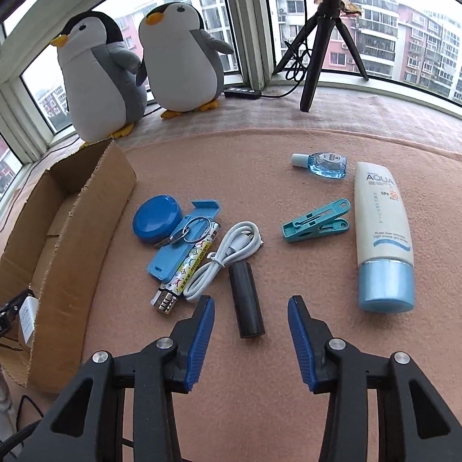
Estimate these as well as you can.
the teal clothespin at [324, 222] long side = 51 millimeters.
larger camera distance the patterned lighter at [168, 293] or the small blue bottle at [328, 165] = The small blue bottle.
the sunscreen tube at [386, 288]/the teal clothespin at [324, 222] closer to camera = The sunscreen tube.
